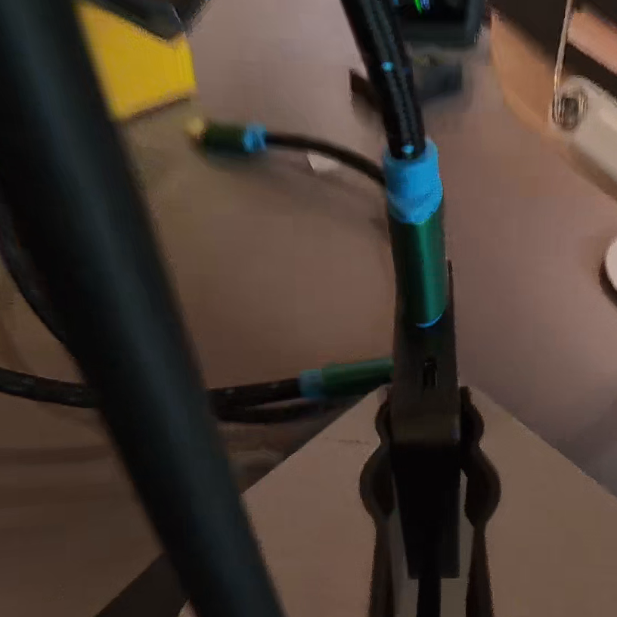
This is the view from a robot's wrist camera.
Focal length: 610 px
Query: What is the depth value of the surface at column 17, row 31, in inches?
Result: 1.6in.
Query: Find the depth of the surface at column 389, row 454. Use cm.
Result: I'd estimate 10.8cm.
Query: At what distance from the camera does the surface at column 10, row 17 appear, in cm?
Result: I'd estimate 4.0cm.
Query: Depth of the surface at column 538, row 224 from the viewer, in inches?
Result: The surface at column 538, row 224 sits about 11.7in away.
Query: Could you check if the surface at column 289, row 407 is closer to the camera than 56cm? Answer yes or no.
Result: yes
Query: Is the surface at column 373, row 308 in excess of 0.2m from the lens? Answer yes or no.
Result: yes
